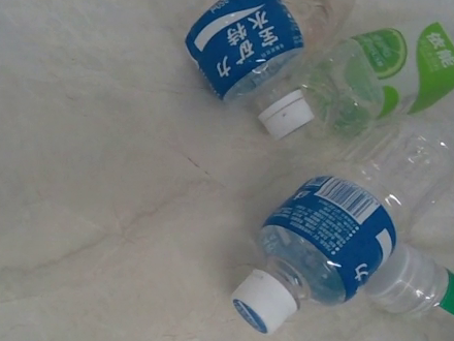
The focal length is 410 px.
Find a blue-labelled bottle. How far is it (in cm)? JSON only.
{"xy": [336, 230], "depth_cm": 20.6}
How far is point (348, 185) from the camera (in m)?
0.22
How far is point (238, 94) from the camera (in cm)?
25.8
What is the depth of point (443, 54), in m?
0.27
